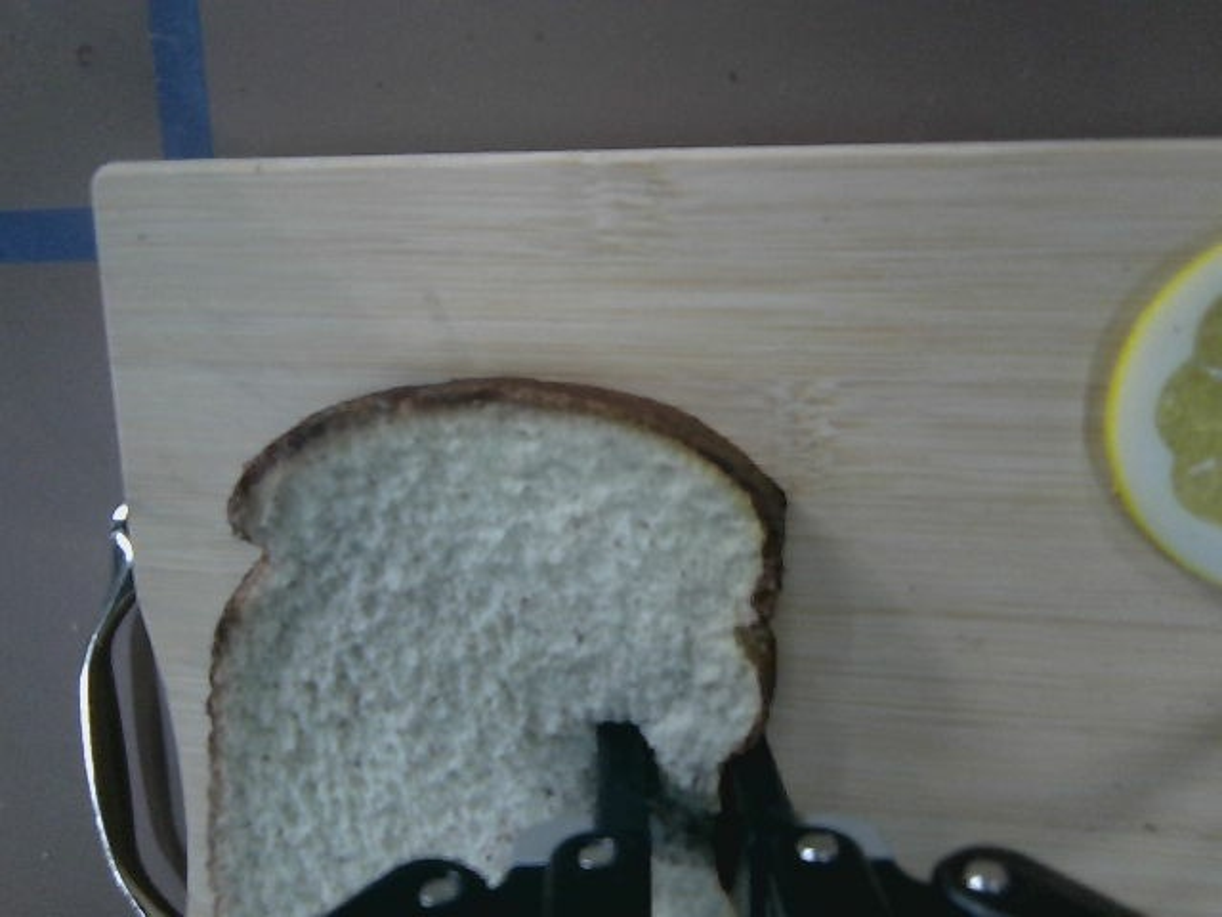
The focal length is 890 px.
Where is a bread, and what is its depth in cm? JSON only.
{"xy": [506, 564], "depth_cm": 14.1}
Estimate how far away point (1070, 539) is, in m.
0.14
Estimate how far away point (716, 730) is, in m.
0.14
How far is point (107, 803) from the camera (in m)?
0.19
